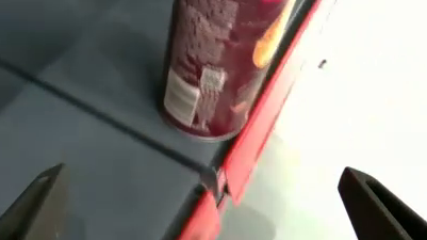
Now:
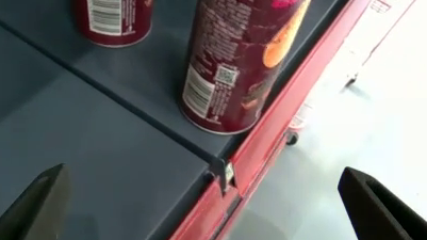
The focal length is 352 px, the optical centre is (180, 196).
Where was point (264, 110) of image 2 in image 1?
[253, 109]
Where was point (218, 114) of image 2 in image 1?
[205, 119]
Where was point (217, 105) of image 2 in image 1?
[204, 110]
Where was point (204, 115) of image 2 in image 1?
[190, 122]
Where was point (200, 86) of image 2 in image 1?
[184, 92]
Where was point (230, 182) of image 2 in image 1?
[223, 189]
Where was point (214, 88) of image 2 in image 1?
[199, 92]
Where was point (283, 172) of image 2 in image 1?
[264, 159]
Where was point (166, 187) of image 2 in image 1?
[156, 205]
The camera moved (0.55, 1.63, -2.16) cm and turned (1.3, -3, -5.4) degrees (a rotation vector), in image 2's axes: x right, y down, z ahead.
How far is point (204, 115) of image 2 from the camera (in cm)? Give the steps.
In image 1: (190, 122)
Lens distortion: small
With the camera's turn undone = (190, 122) rotated by (-1.3, 3, 5.4) degrees = (215, 132)
Disparity in y = 132 - 115 = 17 px
Pixels from centre = 132 - 196 = -64 px
Depth = (focal length * move down - pixels from centre * move ahead) / disparity = (352 * 1.63 - (-64) * (-2.16)) / 17 = (573.76 - 138.24) / 17 = 435.52 / 17 = 25.6 cm
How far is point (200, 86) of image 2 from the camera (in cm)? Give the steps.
In image 1: (184, 92)
Lens distortion: small
With the camera's turn undone = (184, 92) rotated by (-1.3, 3, 5.4) degrees = (212, 102)
Disparity in y = 102 - 86 = 16 px
Pixels from centre = 102 - 196 = -94 px
Depth = (focal length * move down - pixels from centre * move ahead) / disparity = (352 * 1.63 - (-94) * (-2.16)) / 16 = (573.76 - 203.04) / 16 = 370.72 / 16 = 23.2 cm
